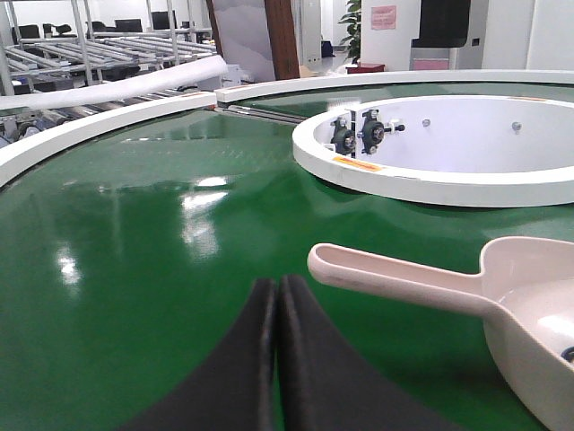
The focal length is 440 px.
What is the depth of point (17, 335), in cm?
37.9
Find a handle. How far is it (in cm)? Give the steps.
Pixel: (335, 265)
Opposite edges: (307, 260), (482, 296)
Apparent size = sqrt((482 - 307)^2 + (296 - 260)^2) = 179 px
True size ≈ 12.1 cm
Distance from the camera = focal length * true size / apparent size = 440 * 12.1 / 179 = 29.7 cm
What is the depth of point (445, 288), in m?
0.28
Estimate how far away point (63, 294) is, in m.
0.43
